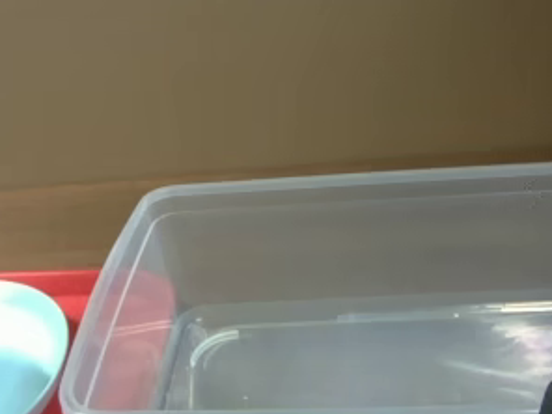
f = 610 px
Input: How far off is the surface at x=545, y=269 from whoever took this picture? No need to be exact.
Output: 371 millimeters or so.
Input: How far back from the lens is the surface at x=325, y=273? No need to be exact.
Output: Around 379 millimeters.
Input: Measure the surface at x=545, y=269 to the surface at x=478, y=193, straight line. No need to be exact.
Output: About 70 millimeters, straight-line.
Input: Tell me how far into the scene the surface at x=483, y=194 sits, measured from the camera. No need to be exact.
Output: Maybe 347 millimeters.
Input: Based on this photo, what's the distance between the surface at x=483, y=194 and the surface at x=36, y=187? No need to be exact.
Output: Somewhere around 462 millimeters.
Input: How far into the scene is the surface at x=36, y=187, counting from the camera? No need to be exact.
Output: Somewhere near 625 millimeters.
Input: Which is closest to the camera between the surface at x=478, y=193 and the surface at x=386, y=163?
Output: The nearer one is the surface at x=478, y=193.
